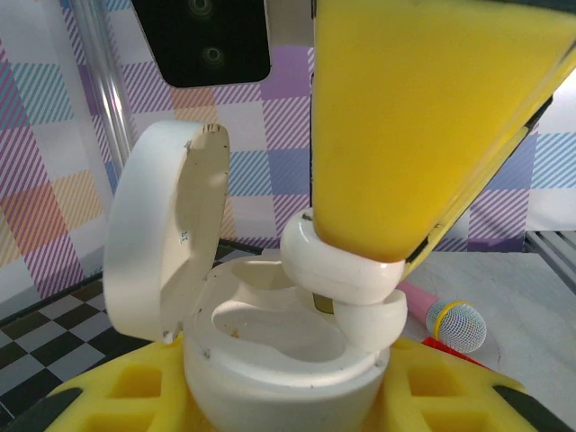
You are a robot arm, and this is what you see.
Prompt: Point (237, 281) from the white charging case at (270, 360), distance?
Response: In the real scene, point (237, 281) and the white charging case at (270, 360) are separated by 2.6 centimeters, point to point.

Prompt: Which is nearer to us in this shot, point (257, 371) or point (104, 141)?
Response: Comparing how far point (257, 371) and point (104, 141) are from the camera, the nearer is point (257, 371).

Prompt: The white charging case at (270, 360) is less than 10 centimeters from camera, true? Answer yes or no.
Response: yes

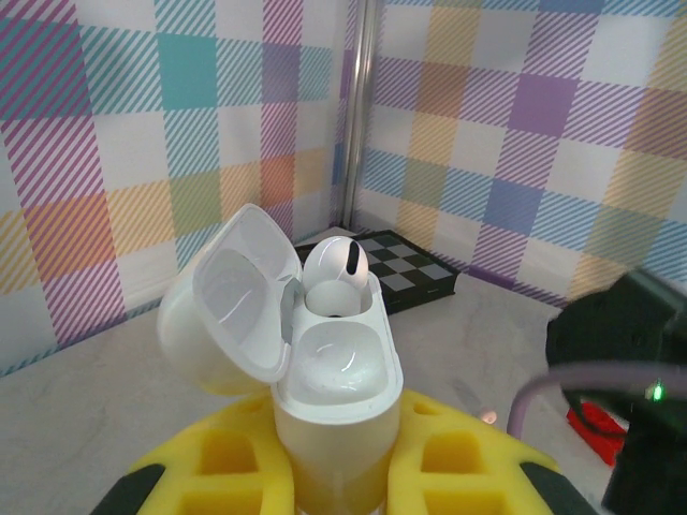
Prompt: The case at (327, 440) from point (441, 369), distance?
Response: In the real scene, the case at (327, 440) and point (441, 369) are separated by 49.6 centimeters, point to point.

Prompt: Which is nearer to us in this shot, point (201, 334) or point (476, 261)?
Response: Comparing how far point (201, 334) and point (476, 261) are from the camera, the nearer is point (201, 334).

Prompt: The case at (327, 440) is less than 10 centimeters from camera, true? Answer yes or no.
Response: yes

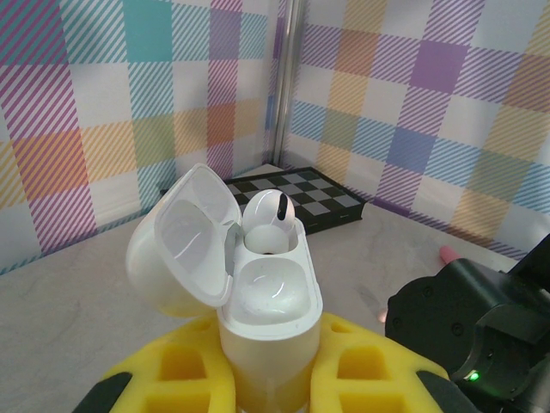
Prompt: The white seated earbud at (267, 222) from the lid at (186, 241), distance?
Response: In the real scene, the white seated earbud at (267, 222) and the lid at (186, 241) are separated by 2.4 centimeters, point to point.

Prompt: Which is nearer to us in this shot, the lid at (186, 241) or point (159, 77)?
Response: Comparing how far the lid at (186, 241) and point (159, 77) are from the camera, the nearer is the lid at (186, 241).

Prompt: The white seated earbud at (267, 222) is less than 10 centimeters from camera, true? Answer yes or no.
Response: yes

